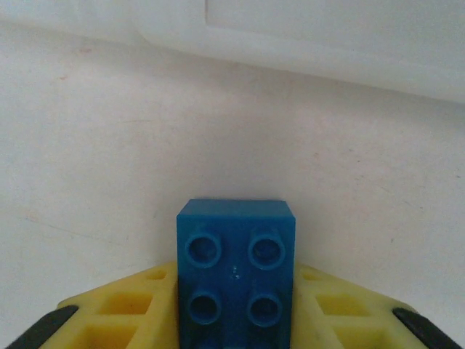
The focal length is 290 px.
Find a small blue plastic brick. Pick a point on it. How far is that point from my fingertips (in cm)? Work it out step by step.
Where the fingertips would meet: at (235, 276), depth ≈ 9.4 cm
Small blue plastic brick: at (236, 243), depth ≈ 7.8 cm
Ahead = object depth − fingertip depth = 7.8 − 9.4 = -1.6 cm
Right of the fingertips ≈ 0.0 cm
Down from the fingertips ≈ -1.5 cm
Total distance = √(ahead² + right² + down²) = √((-1.6)² + 0.0² + (-1.5)²) = 2.2 cm
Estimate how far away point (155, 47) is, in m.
0.090
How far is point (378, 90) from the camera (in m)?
0.088
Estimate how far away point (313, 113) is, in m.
0.090
